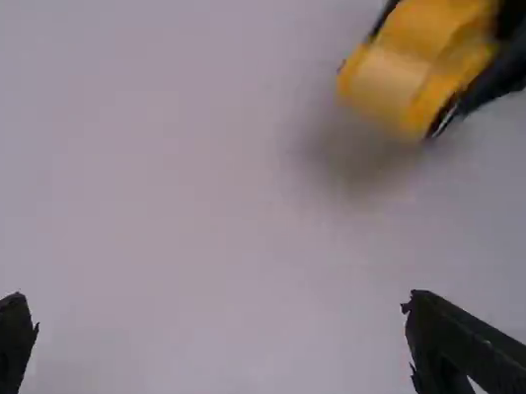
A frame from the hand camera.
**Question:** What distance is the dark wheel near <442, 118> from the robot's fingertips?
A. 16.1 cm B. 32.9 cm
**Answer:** A. 16.1 cm

